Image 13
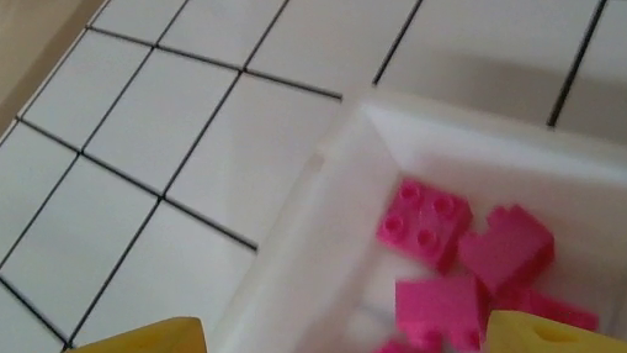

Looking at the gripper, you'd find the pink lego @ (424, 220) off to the right in this shot.
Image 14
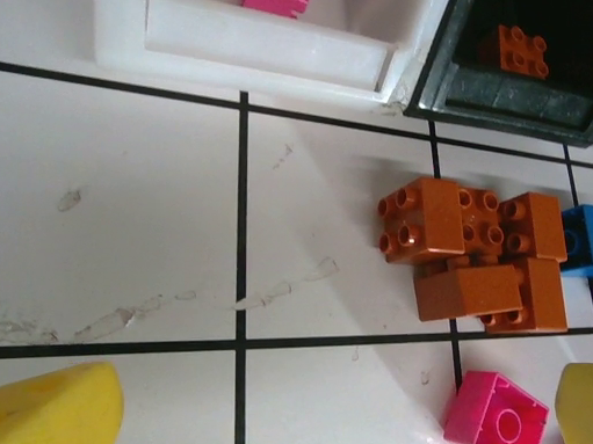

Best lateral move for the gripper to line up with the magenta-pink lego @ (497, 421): right.
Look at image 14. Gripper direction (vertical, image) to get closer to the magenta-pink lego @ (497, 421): down.
